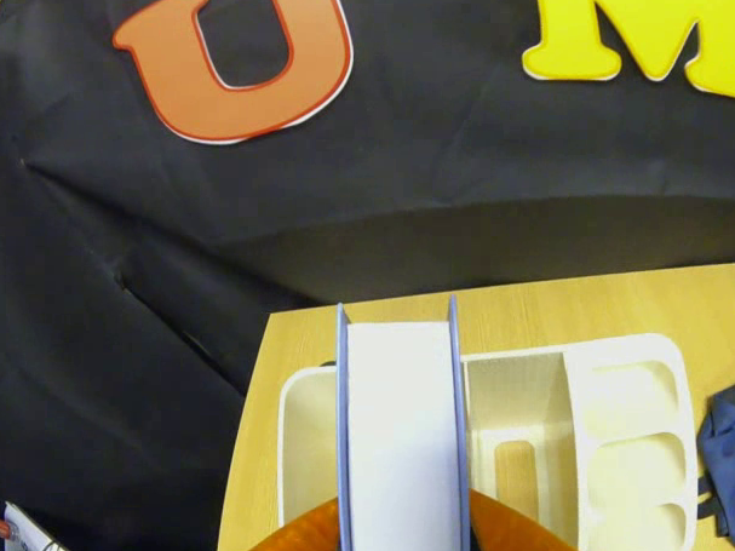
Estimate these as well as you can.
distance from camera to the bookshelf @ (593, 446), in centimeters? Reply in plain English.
The depth is 21.9 centimeters.

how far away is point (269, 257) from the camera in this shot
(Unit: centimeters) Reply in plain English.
Maybe 56.1 centimeters.

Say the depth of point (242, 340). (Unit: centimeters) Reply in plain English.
About 76.4 centimeters.

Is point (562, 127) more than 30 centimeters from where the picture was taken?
yep

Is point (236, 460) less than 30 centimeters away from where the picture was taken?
nope

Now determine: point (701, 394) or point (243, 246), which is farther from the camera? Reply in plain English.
The more distant is point (243, 246).

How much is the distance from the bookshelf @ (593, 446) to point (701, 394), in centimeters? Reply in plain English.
29.1 centimeters

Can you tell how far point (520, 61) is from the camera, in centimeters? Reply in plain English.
The depth is 32.6 centimeters.

